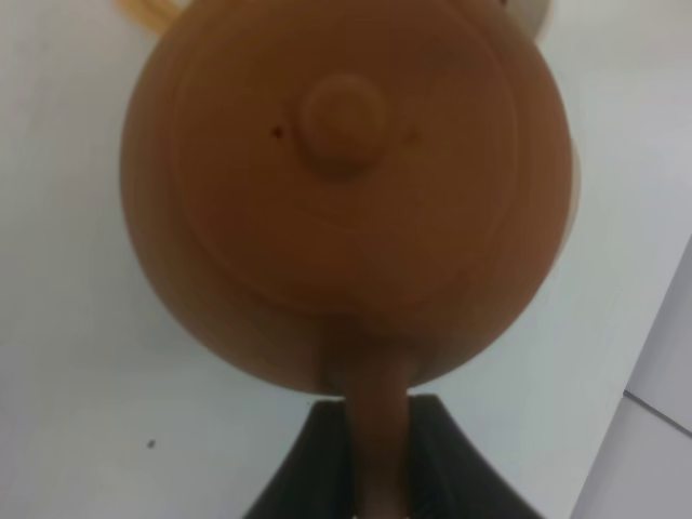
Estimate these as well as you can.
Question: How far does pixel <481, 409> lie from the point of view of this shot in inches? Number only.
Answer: 14.6

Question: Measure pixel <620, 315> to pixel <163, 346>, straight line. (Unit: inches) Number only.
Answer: 12.0

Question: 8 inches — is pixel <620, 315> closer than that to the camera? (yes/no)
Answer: No

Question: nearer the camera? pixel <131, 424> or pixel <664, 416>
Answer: pixel <131, 424>

